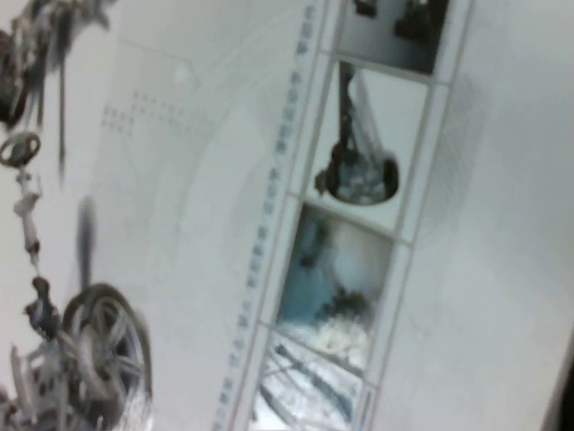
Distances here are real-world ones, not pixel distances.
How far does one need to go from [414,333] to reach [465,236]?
0.020m

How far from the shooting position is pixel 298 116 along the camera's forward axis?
0.485 feet

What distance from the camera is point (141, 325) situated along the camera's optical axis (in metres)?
0.173

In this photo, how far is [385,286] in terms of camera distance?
0.453ft

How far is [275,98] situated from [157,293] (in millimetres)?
52

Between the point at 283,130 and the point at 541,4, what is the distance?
0.174 ft

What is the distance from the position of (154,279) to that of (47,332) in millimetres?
28

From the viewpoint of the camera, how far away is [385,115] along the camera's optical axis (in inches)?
5.39

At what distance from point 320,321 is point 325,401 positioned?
0.050 feet

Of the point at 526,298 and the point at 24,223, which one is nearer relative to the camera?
the point at 526,298

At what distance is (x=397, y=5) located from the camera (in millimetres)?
136

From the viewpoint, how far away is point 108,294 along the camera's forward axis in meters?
0.179

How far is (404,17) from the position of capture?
0.443ft

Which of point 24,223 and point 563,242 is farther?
point 24,223

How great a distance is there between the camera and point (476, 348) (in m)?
0.128

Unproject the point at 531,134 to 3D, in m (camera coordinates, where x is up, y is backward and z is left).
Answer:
(0.013, -0.123, -0.040)

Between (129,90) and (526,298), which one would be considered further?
(129,90)

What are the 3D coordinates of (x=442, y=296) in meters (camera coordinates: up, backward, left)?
(-0.014, -0.132, -0.027)

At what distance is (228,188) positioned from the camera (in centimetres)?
15.9

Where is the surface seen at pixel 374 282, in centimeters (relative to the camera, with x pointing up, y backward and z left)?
(-1.2, -13.9, -1.6)

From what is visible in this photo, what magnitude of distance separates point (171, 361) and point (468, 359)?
6.8 cm
